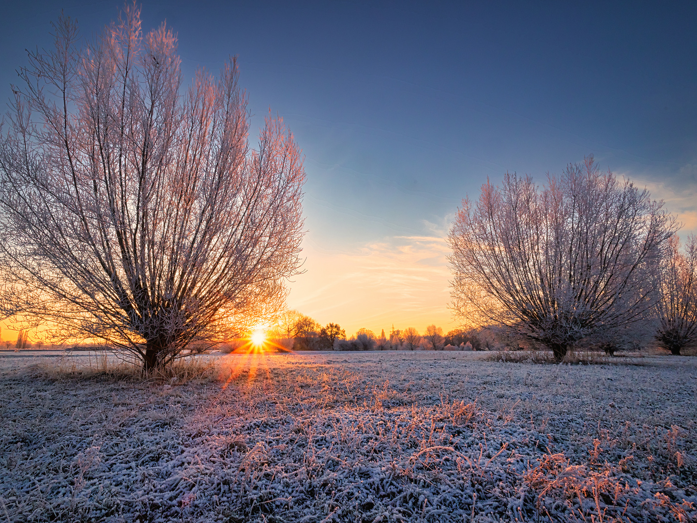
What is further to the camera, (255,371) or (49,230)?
(255,371)

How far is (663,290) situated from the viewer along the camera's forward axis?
16.7 metres

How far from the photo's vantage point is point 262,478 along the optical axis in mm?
2448

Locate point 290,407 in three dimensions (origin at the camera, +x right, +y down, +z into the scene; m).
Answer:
(-0.76, 1.87, 4.05)

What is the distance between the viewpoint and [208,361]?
8412mm

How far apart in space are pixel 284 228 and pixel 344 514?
462 cm

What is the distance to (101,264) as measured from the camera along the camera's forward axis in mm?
4969

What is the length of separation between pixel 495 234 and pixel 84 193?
441 inches

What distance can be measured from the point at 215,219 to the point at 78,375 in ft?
13.2

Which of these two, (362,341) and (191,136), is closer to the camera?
(191,136)

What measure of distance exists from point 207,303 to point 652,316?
51.8 ft

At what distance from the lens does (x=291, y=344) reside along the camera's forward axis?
78.0 feet

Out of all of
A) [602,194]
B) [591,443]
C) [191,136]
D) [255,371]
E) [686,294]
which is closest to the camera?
[591,443]

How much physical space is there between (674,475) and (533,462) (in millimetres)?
1071

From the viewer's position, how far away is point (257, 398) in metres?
4.43

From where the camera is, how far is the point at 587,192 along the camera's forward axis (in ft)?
35.5

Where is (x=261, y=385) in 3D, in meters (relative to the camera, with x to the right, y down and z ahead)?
(-1.49, 2.10, 5.33)

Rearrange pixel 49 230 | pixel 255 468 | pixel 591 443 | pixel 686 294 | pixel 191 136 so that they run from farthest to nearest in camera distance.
pixel 686 294, pixel 191 136, pixel 49 230, pixel 591 443, pixel 255 468

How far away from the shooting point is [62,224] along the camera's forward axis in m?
4.73

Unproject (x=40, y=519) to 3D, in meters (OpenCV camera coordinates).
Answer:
(-2.04, 1.70, 2.02)

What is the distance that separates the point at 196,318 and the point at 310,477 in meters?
4.08

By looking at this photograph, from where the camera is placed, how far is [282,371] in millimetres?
7005

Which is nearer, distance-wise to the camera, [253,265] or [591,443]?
[591,443]
